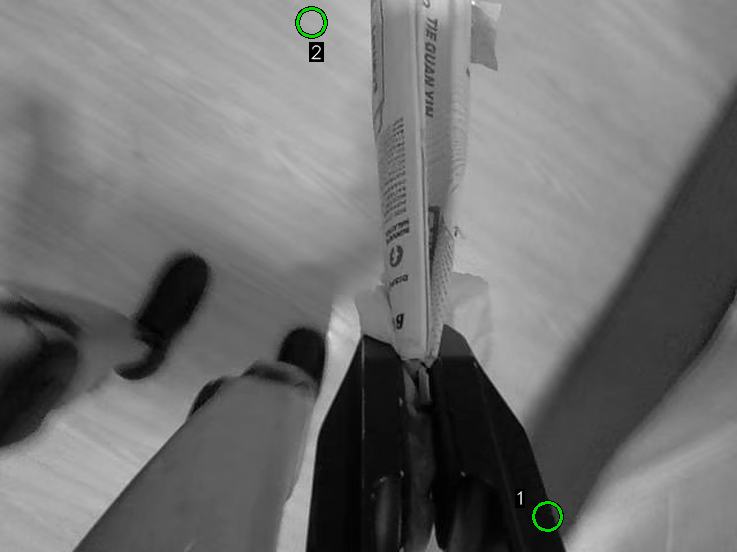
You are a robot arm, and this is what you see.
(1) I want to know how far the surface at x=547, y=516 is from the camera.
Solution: 6.2 centimeters.
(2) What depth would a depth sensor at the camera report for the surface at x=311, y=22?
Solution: 65.6 centimeters.
